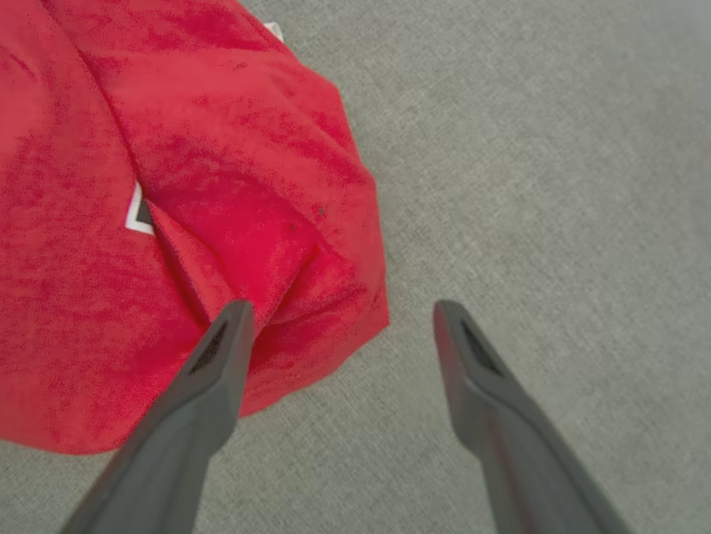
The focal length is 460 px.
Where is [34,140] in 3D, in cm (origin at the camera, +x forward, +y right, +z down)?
(12.9, -9.5, -3.8)

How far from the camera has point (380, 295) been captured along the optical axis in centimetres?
19.0

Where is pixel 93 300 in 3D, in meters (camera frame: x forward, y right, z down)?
(0.141, -0.084, 0.011)

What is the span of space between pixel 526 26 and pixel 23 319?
0.267 metres

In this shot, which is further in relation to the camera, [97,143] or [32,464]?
[32,464]

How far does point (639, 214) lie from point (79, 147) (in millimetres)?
256

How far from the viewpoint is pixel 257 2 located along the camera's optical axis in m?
0.213

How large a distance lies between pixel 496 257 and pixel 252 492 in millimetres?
152

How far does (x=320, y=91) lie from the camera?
0.170m

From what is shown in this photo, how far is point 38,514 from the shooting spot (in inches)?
6.88

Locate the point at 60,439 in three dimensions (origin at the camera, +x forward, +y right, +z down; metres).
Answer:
(0.151, -0.104, 0.061)

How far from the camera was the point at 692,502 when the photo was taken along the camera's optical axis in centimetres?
22.2

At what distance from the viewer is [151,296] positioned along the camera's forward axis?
0.476 ft

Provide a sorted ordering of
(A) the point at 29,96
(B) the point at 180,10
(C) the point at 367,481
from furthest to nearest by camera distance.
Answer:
(C) the point at 367,481 > (B) the point at 180,10 > (A) the point at 29,96

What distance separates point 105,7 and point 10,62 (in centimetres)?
4.5

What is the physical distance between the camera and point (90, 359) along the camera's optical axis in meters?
0.146

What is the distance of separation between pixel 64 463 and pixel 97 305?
0.086 metres

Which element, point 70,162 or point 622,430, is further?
point 622,430

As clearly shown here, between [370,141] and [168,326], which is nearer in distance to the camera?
[168,326]

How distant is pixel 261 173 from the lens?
0.150 metres

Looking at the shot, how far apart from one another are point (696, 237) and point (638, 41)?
119 millimetres

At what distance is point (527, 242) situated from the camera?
0.727ft

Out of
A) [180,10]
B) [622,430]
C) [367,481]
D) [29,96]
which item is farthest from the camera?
[622,430]
